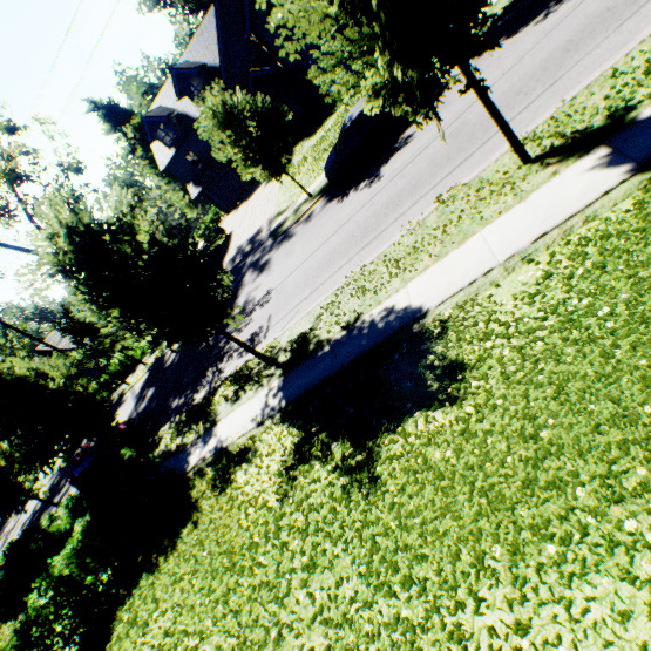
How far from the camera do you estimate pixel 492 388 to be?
4.63m

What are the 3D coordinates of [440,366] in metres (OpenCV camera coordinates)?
(1.76, 0.61, 5.64)

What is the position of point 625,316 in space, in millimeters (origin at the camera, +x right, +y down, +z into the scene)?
(3204, -106, 3832)

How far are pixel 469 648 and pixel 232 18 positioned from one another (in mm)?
36722

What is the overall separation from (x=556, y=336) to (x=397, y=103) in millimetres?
4573

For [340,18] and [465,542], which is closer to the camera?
[465,542]

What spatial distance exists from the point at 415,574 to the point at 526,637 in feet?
3.90

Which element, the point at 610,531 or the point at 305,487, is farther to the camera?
the point at 305,487

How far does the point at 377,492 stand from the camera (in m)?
5.11

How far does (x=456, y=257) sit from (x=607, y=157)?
2689 millimetres

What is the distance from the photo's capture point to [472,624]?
3.23 metres

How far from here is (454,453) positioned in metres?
4.48

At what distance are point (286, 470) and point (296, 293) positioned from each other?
6919 mm

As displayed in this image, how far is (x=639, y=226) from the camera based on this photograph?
4.40m

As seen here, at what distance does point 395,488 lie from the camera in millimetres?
4783

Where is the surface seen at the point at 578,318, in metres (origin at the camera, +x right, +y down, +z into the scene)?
(3.00, -0.09, 4.29)

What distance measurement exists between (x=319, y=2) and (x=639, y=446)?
717 centimetres

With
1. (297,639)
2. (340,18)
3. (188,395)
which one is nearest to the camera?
(297,639)

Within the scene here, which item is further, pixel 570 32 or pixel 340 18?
pixel 570 32

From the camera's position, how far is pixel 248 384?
36.7 feet

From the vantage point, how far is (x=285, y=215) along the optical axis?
21.4 metres

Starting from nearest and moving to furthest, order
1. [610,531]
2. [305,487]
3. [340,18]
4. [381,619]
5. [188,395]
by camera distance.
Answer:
[610,531], [381,619], [340,18], [305,487], [188,395]

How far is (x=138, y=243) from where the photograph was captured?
890cm
